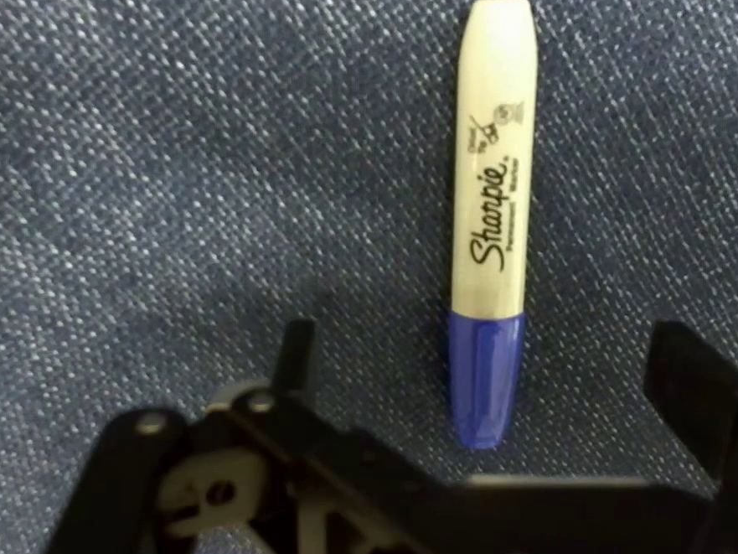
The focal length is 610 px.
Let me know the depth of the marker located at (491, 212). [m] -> About 0.169 m.
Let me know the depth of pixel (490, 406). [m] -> About 0.196 m.
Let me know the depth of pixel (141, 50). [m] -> About 0.166 m.
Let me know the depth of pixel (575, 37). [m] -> About 0.161 m.
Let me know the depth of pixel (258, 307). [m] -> About 0.198 m.
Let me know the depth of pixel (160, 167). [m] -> About 0.179 m.
